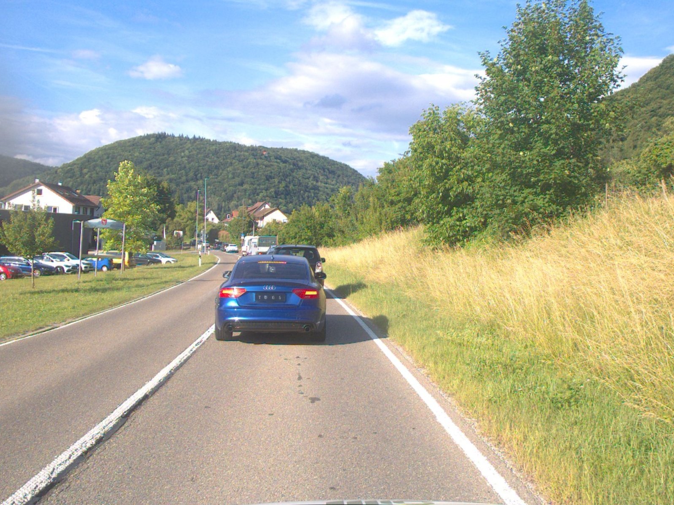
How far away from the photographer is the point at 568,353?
901cm

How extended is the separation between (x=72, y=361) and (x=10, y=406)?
8.11 feet

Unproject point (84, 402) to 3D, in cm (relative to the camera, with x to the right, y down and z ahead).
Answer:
(-246, 140, 667)

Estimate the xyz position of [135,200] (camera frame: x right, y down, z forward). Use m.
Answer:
(-15.49, -3.77, 52.38)

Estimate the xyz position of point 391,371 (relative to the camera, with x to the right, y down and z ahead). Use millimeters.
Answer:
(687, 1444, 8630)

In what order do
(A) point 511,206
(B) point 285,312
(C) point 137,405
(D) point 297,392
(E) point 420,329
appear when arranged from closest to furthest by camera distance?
(C) point 137,405 < (D) point 297,392 < (B) point 285,312 < (E) point 420,329 < (A) point 511,206

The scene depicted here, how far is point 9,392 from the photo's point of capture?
7.00 meters

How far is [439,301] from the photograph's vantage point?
55.3 ft

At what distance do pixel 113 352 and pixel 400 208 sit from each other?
48962mm

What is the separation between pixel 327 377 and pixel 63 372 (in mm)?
3190

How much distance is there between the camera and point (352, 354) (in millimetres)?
10002

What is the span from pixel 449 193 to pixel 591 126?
8.57m

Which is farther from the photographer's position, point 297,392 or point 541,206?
point 541,206

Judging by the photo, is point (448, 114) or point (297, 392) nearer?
point (297, 392)

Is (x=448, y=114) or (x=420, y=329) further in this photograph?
(x=448, y=114)

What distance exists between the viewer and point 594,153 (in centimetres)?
2168

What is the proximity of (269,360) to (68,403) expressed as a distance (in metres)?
3.16

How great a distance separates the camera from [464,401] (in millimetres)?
6919

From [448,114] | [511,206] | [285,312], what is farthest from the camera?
[448,114]

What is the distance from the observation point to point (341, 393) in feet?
23.9

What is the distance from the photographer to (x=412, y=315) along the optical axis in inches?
546

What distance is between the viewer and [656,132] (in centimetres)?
4341

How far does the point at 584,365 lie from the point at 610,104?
14747 millimetres
